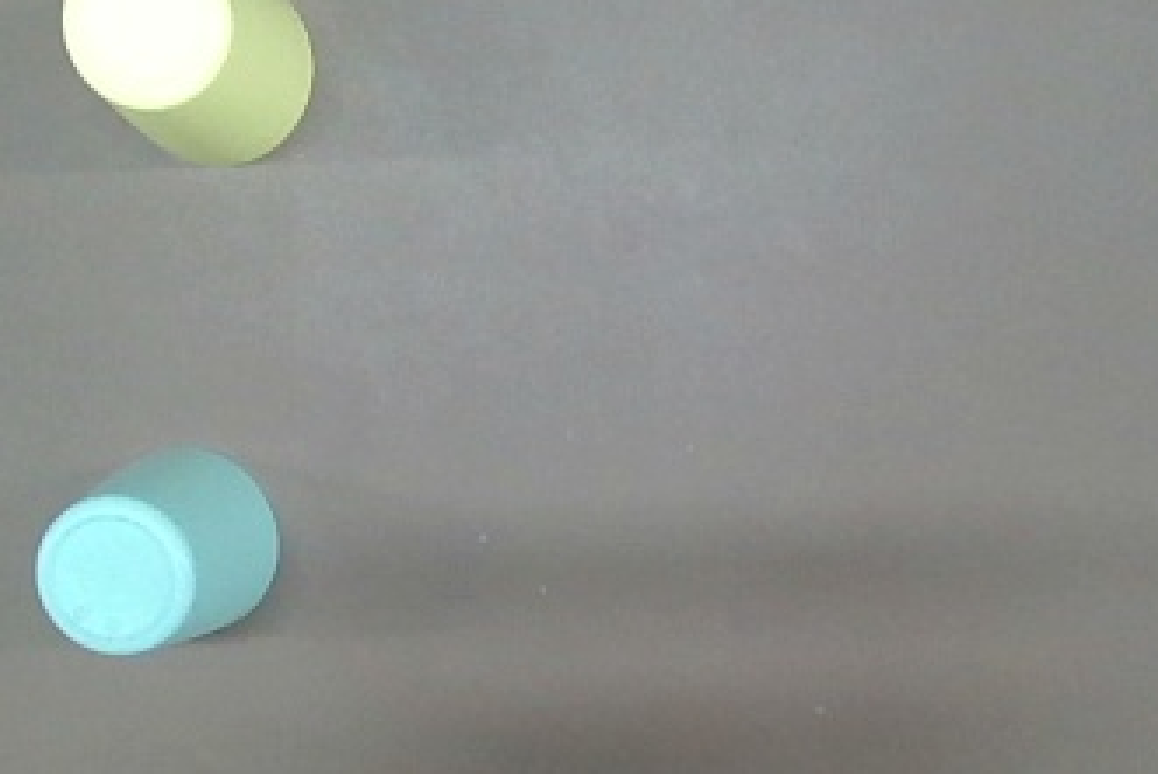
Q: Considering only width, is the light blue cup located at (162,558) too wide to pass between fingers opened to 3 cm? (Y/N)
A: Y
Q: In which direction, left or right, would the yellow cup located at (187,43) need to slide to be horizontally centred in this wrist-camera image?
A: right
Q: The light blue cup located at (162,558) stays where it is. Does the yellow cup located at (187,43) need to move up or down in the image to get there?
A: down
